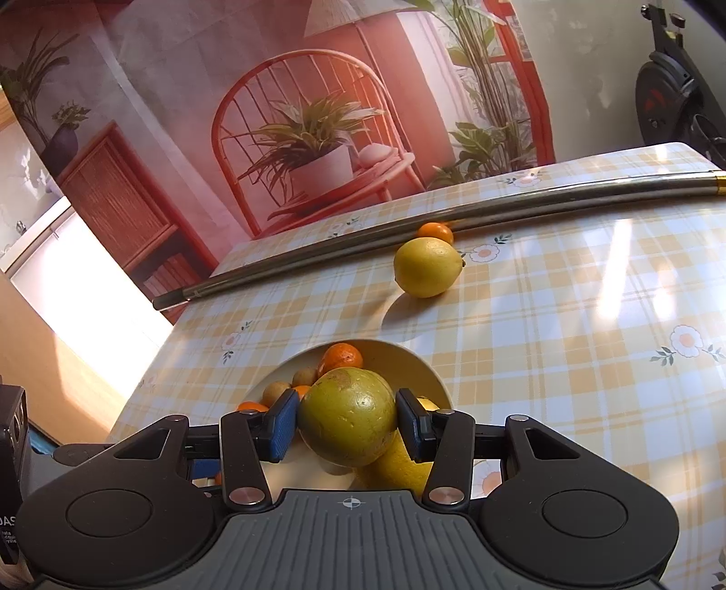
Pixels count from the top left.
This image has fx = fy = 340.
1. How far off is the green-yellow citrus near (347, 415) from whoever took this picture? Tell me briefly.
From the viewpoint of this photo, the green-yellow citrus near (347, 415) is 4.7 in away.
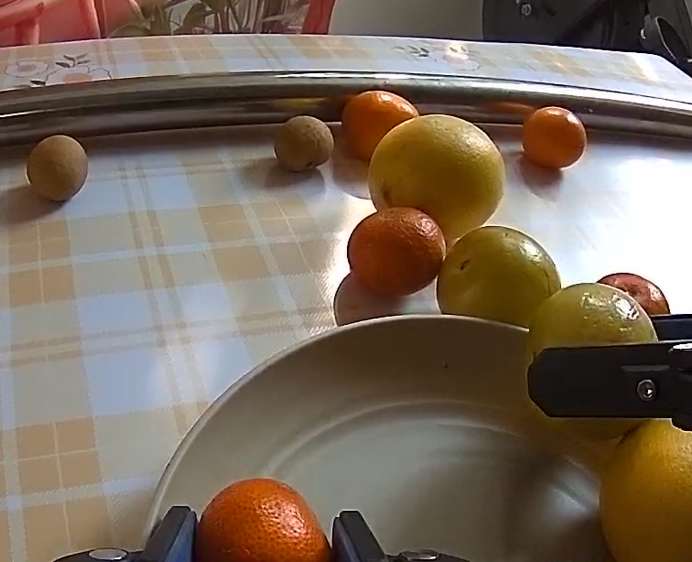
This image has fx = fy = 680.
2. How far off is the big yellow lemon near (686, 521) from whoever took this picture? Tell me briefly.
From the viewpoint of this photo, the big yellow lemon near (686, 521) is 6.4 in away.
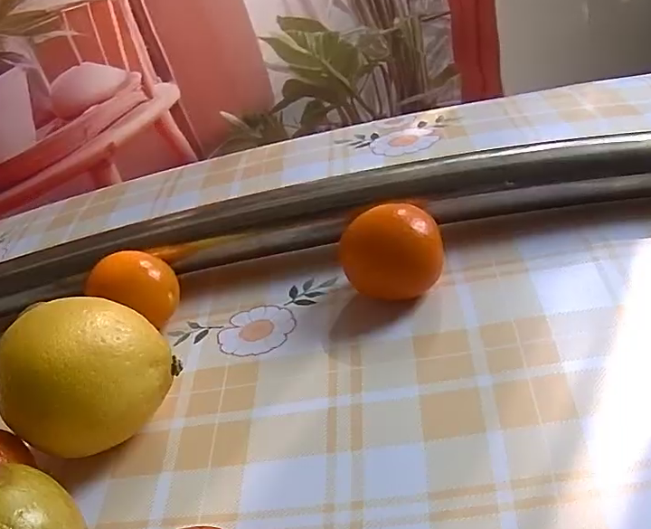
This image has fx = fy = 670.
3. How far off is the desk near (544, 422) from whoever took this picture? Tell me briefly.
From the viewpoint of this photo, the desk near (544, 422) is 7.6 in away.
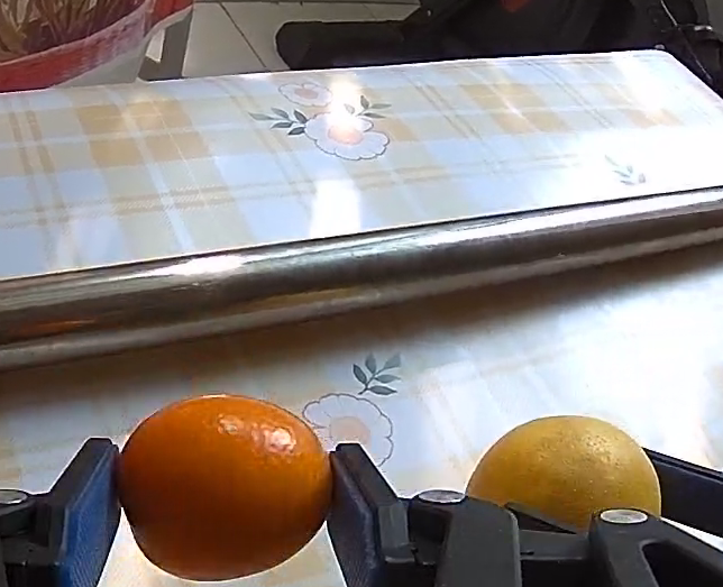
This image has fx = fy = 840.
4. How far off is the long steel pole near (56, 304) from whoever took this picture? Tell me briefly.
From the viewpoint of this photo, the long steel pole near (56, 304) is 9.3 in away.
